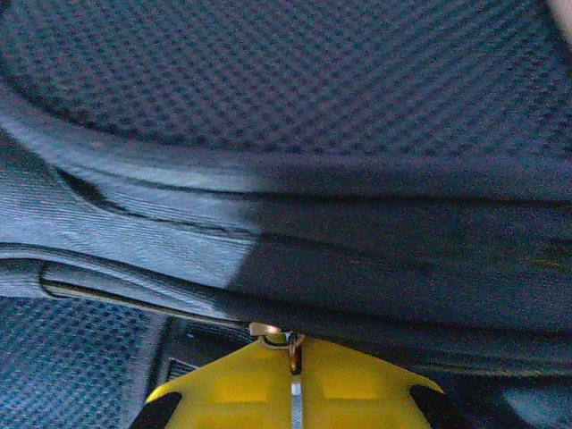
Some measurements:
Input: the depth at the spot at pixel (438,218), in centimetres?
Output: The depth is 7.1cm.
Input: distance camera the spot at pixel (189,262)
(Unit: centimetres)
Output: Maybe 8.4cm.
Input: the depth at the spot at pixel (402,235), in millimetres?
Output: The spot at pixel (402,235) sits about 73mm away.
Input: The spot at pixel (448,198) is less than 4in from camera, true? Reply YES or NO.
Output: YES
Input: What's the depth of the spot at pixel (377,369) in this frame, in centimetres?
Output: About 7.0cm.
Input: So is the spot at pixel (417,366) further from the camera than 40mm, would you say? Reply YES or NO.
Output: YES
